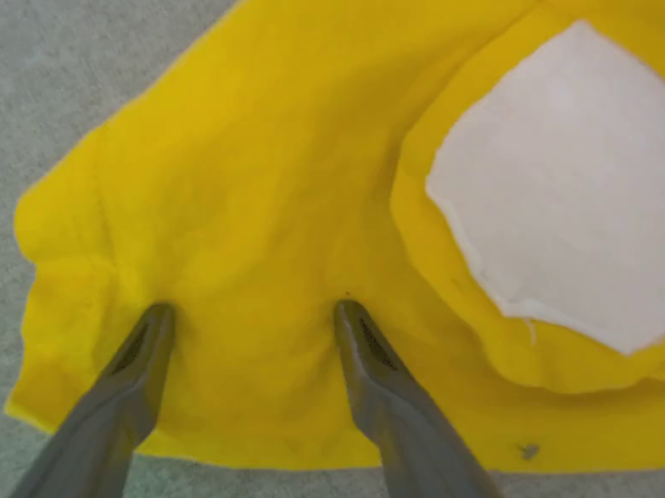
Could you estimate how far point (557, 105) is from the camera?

Depth: 0.10 m.

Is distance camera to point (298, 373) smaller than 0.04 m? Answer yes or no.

no

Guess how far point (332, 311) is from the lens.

The depth is 0.10 m.

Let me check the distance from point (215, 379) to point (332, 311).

Close to 0.03 m.

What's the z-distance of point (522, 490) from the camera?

Maybe 0.10 m.

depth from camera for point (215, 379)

Approximately 0.09 m.

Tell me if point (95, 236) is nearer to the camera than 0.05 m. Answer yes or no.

no

